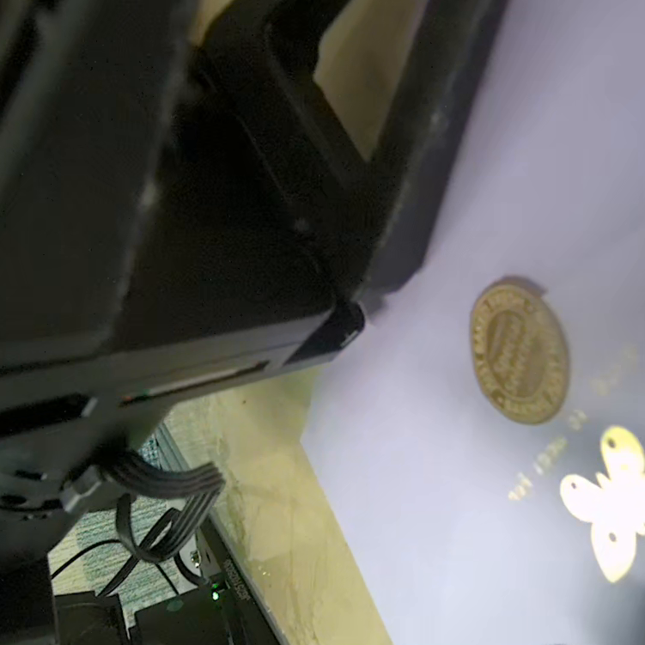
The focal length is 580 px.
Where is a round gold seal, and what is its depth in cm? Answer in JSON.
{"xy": [520, 352], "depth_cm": 10.6}
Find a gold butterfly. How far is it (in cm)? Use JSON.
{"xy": [635, 499], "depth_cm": 9.0}
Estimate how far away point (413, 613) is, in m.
0.167
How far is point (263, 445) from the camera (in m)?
0.275
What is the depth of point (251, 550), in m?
0.343
